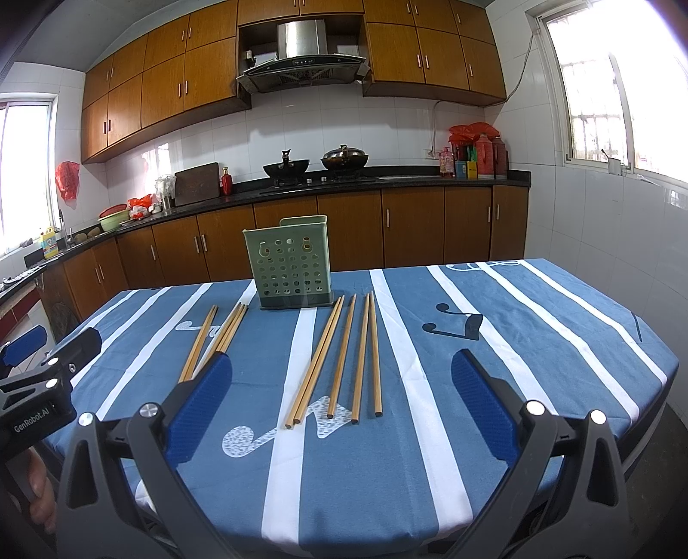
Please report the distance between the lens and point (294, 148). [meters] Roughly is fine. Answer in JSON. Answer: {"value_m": 1.9}
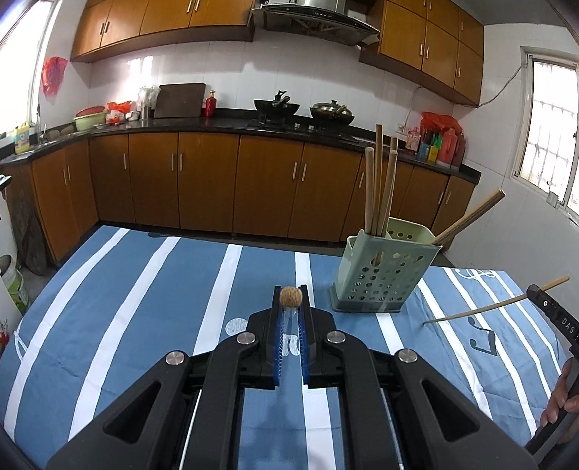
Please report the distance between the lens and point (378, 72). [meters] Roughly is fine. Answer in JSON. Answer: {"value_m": 1.5}
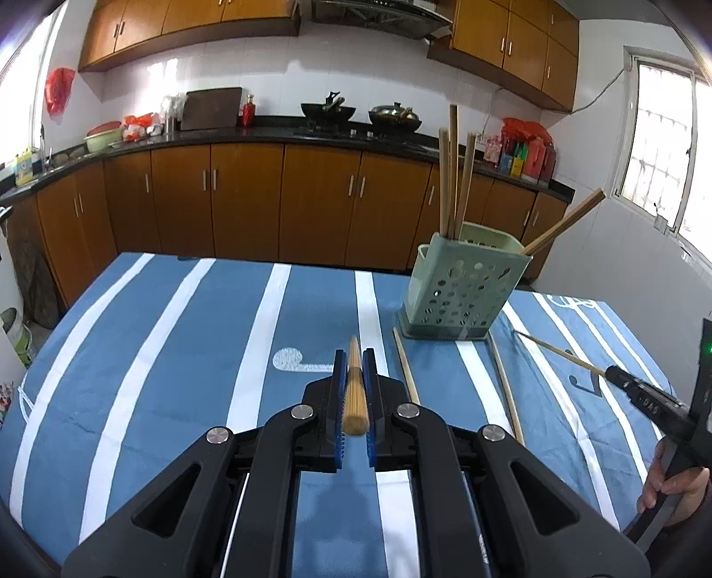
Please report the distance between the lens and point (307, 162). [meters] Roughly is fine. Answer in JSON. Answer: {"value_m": 1.2}
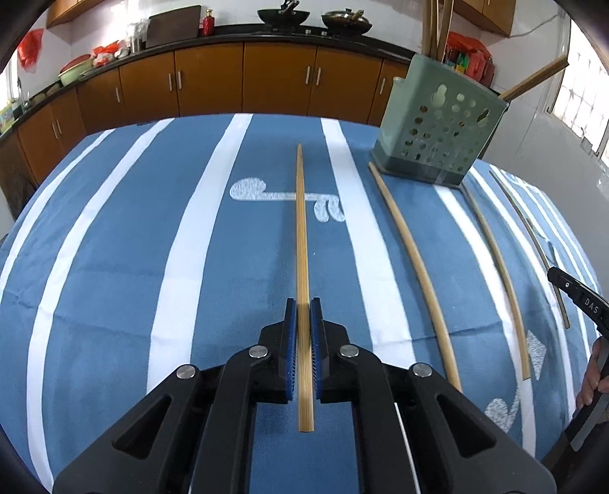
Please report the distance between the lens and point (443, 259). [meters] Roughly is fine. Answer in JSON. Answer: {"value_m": 0.2}
